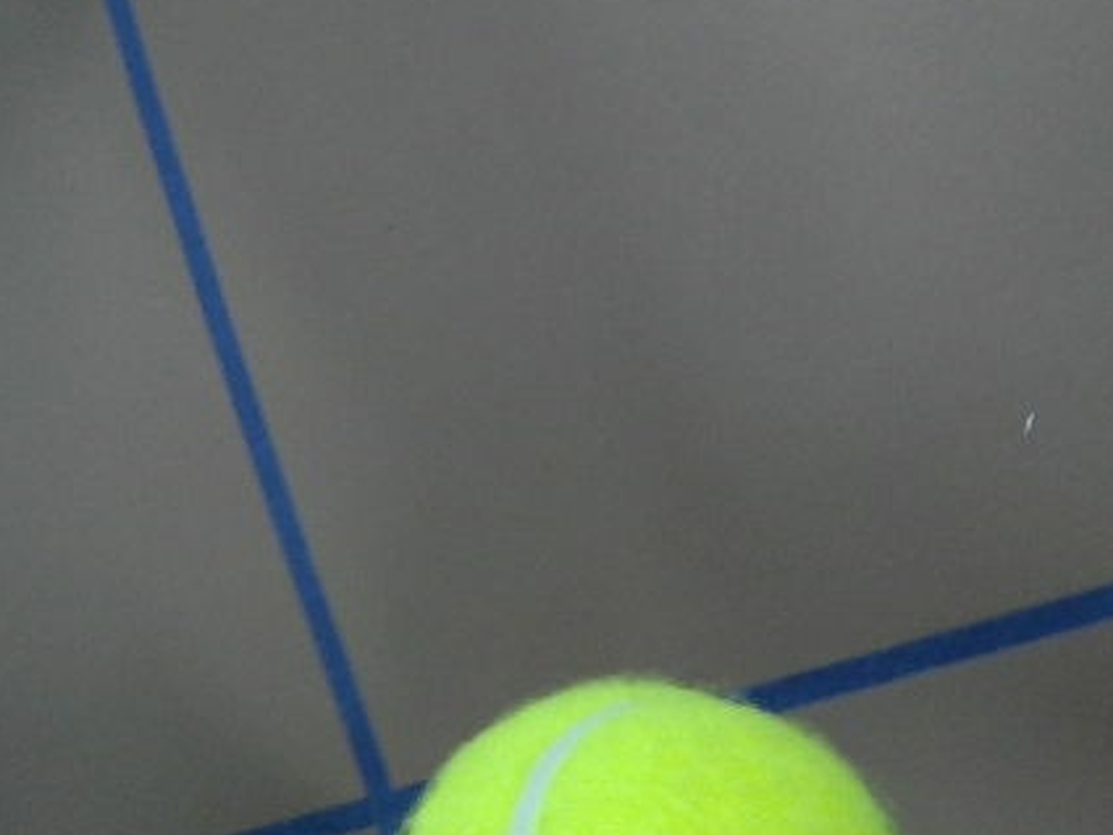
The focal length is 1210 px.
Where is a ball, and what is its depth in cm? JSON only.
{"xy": [626, 789], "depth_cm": 13.2}
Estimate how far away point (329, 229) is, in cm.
42.6
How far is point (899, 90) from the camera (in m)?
0.377
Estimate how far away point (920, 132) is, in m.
0.375
